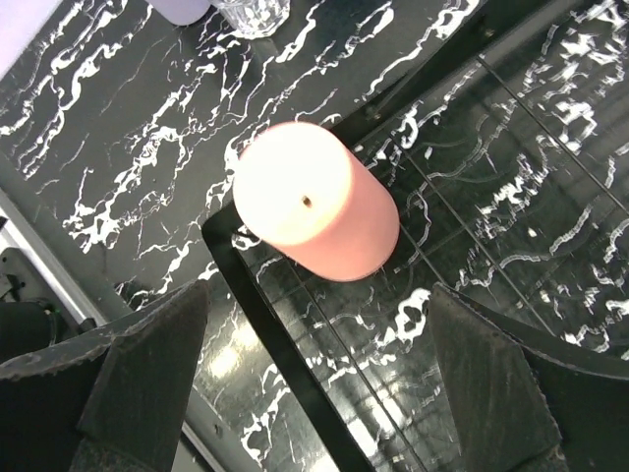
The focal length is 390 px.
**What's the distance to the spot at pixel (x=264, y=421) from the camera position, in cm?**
32.4cm

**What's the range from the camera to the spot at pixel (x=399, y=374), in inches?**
11.9in

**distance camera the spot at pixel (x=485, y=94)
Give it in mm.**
315mm

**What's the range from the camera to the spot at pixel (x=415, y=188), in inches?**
12.6in

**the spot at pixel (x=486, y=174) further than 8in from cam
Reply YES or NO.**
YES

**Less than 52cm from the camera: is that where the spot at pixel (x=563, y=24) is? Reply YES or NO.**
YES

